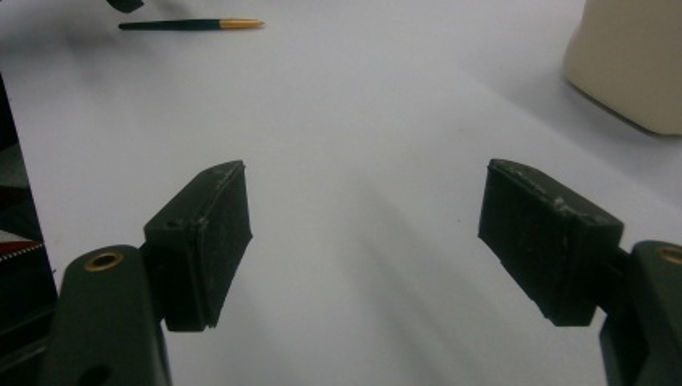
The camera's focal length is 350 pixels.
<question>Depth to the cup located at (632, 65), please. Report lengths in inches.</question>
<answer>6.6 in</answer>
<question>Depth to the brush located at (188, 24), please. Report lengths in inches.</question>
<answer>12.2 in</answer>
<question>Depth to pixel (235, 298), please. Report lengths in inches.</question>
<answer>6.7 in</answer>
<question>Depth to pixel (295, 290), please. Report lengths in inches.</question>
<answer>6.6 in</answer>
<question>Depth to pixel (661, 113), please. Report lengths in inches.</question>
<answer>6.7 in</answer>
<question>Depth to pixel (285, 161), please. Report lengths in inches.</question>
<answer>8.4 in</answer>
